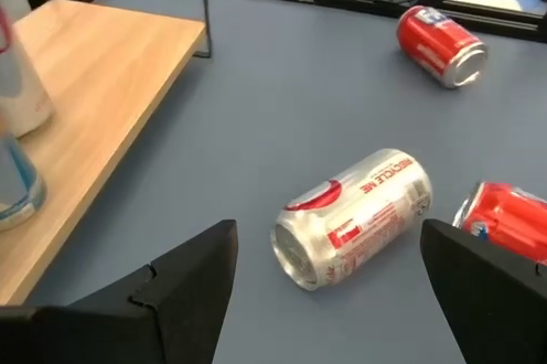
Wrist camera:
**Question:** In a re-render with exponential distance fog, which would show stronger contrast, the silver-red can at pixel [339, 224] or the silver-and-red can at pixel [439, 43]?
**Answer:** the silver-red can

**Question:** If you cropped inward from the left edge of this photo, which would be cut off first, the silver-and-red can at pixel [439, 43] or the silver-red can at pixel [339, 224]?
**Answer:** the silver-red can

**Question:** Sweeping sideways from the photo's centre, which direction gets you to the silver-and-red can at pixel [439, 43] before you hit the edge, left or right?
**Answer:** right

